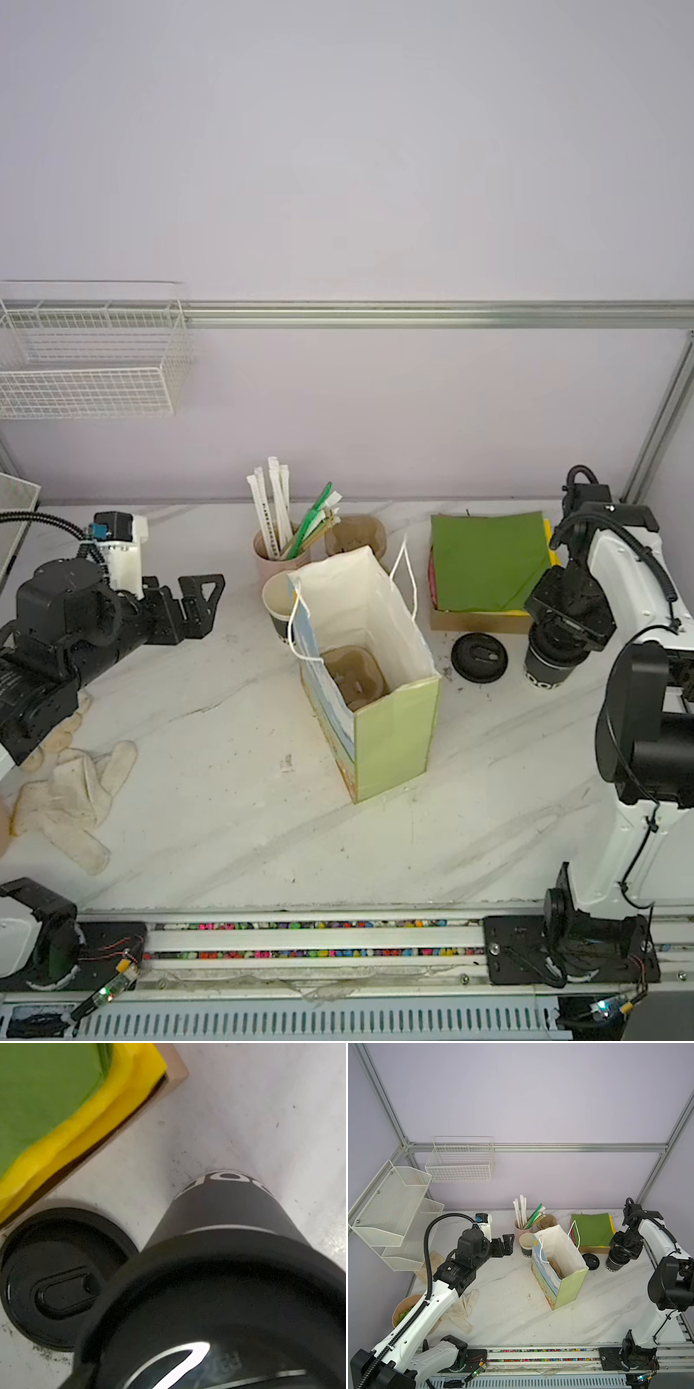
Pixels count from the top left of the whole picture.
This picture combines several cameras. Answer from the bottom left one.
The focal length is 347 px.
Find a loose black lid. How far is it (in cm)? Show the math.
Location: (58, 1279)
Edges: (17, 1327), (94, 1212)
Apparent size = √((94 - 17)² + (1327 - 1212)²) = 138 px
Real size ≈ 8.2 cm
Distance from the camera = focal length · real size / apparent size = 347 · 8.2 / 138 = 20.6 cm
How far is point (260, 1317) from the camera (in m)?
0.074
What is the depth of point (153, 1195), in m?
0.200
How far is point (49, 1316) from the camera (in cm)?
20.3
